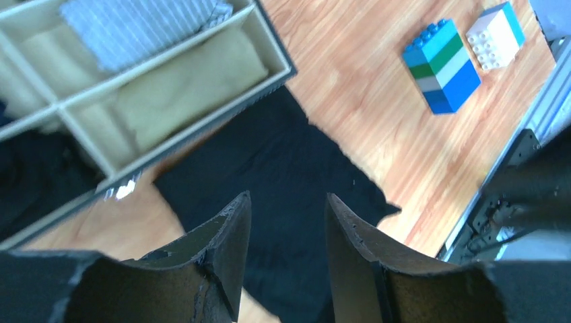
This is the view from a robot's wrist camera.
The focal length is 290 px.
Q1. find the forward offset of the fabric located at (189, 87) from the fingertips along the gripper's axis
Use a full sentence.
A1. The forward distance from the fingertips along the gripper's axis to the fabric located at (189, 87) is 0.105 metres.

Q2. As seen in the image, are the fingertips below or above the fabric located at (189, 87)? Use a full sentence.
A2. In the image, the fingertips are below the fabric located at (189, 87).

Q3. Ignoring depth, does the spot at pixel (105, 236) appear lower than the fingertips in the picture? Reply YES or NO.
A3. YES.

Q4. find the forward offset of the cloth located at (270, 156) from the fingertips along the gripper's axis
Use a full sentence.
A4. The forward distance from the fingertips along the gripper's axis to the cloth located at (270, 156) is 0.111 metres.

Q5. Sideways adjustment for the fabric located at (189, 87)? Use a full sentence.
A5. To be in line with the fabric located at (189, 87), the fingertips should slide 0.076 metres to the left.

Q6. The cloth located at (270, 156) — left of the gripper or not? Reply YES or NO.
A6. YES.

